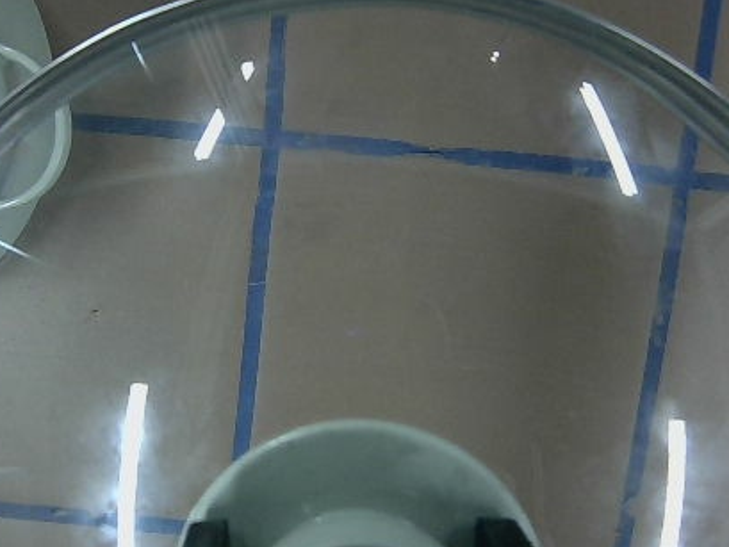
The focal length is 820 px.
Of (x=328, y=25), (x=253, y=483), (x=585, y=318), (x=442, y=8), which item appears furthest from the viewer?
(x=585, y=318)

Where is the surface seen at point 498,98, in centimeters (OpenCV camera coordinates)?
(7.5, -9.8, 46.9)

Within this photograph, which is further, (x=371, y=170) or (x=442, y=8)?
(x=371, y=170)

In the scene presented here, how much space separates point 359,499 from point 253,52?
348 mm

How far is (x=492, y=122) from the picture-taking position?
0.471m

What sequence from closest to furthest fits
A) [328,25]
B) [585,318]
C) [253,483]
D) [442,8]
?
[253,483] → [442,8] → [328,25] → [585,318]

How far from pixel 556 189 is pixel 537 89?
0.058 metres

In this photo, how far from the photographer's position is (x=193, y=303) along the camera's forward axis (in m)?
0.475

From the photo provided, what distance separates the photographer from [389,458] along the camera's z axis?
0.523 ft

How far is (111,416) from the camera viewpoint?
48.0 cm

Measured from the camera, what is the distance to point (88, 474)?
1.556 ft

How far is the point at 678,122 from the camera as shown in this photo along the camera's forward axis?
0.200 metres

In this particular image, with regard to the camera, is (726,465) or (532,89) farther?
(726,465)

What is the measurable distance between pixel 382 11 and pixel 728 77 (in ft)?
1.133

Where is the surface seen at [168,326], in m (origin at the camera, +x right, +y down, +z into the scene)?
(-0.115, 0.031, 0.477)

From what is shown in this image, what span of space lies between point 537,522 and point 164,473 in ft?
0.744

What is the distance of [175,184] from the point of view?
0.465 meters

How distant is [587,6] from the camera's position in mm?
465

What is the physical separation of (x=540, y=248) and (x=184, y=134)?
215 millimetres

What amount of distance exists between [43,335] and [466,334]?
24.7 cm

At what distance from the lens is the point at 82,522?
1.519 feet

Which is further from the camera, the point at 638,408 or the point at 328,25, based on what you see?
the point at 638,408

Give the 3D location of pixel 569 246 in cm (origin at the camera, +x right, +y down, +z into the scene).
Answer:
(11.7, -1.5, 48.6)
